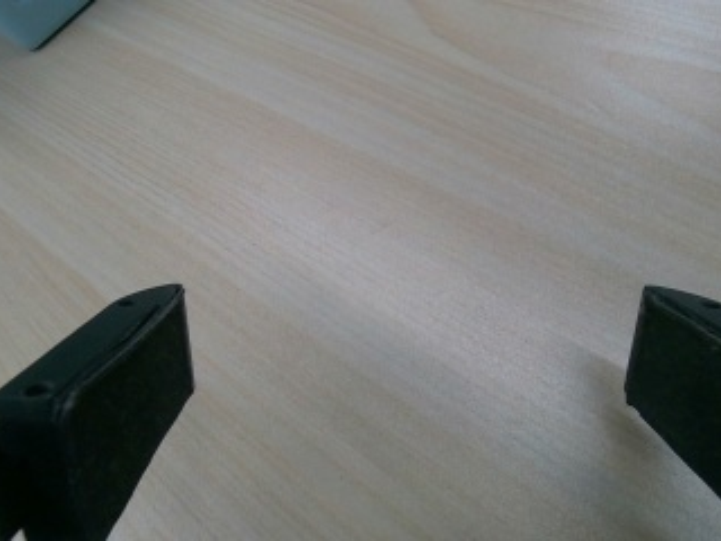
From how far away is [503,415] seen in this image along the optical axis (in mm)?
113

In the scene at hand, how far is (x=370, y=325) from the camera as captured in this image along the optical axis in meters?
0.128

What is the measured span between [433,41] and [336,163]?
0.189 feet

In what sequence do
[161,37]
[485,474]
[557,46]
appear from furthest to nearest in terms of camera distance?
[161,37]
[557,46]
[485,474]

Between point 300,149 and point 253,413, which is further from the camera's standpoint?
point 300,149

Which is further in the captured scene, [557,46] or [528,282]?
[557,46]

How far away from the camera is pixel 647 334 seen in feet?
0.281

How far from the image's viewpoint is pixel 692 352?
0.076 m

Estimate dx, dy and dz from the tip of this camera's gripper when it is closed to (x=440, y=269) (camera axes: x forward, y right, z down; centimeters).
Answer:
(1.9, 1.2, -0.9)

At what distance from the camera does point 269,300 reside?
0.451 feet

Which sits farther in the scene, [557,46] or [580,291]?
[557,46]

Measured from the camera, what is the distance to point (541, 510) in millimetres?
103

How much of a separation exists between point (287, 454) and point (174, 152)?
11.0 cm

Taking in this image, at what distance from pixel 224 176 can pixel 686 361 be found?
0.135m

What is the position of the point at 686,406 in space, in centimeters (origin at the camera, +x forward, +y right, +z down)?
(7.9, 5.3, 2.2)

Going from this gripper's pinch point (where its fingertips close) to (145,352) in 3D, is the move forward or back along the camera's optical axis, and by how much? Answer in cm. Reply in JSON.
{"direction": "back", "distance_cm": 3.6}

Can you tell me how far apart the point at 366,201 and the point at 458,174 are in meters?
0.028

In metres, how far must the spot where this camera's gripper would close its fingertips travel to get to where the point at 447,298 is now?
0.020

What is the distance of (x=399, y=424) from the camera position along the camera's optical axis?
4.59 inches

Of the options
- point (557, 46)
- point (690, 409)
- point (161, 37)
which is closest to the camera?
point (690, 409)

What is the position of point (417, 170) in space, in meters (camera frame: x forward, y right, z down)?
(0.147, 0.017, -0.030)

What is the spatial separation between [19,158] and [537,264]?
190 mm

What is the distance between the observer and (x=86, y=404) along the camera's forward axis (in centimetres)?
6.1

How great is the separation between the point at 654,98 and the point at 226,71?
0.472 ft

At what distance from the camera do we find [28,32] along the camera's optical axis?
203 millimetres

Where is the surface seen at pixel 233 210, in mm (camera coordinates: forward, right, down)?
(154, -40, -19)

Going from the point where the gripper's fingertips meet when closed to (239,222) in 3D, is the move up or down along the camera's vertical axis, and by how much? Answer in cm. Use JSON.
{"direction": "up", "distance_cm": 2.4}
